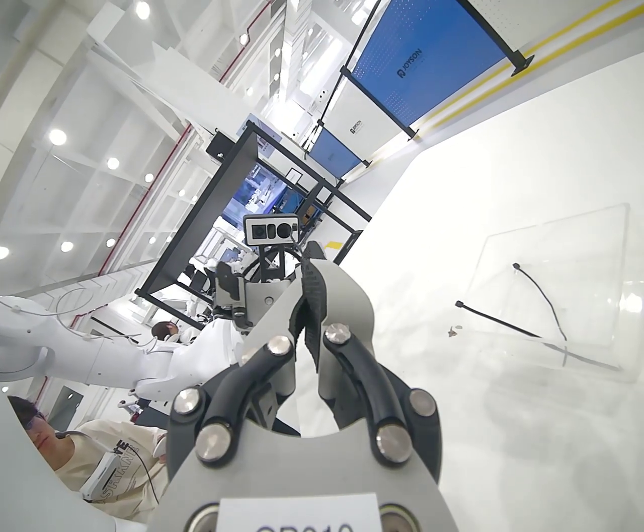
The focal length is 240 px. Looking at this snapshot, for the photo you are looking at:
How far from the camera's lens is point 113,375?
1.403 ft

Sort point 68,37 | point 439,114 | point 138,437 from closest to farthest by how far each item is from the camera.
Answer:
point 138,437, point 439,114, point 68,37

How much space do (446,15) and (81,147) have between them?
431.7 cm

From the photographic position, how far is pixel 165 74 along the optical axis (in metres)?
2.88

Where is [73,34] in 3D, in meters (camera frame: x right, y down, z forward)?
(-2.493, -2.372, 2.199)

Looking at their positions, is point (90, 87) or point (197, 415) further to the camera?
point (90, 87)

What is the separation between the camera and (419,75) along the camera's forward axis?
65.11 inches

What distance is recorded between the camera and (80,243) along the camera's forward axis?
3.92 metres

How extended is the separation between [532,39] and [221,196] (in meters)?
1.80

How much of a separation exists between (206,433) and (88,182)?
4.97 m

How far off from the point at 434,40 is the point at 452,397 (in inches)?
80.05

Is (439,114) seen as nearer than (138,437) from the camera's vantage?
No

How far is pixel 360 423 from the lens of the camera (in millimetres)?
61

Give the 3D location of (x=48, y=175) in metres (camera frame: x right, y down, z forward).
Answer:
(-3.374, -1.114, 2.896)

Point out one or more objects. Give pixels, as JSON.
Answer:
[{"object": "clear tray", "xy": [577, 269]}]

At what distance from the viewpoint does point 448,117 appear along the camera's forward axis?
1840mm

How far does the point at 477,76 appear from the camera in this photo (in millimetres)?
1456

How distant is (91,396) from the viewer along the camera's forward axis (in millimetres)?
3340
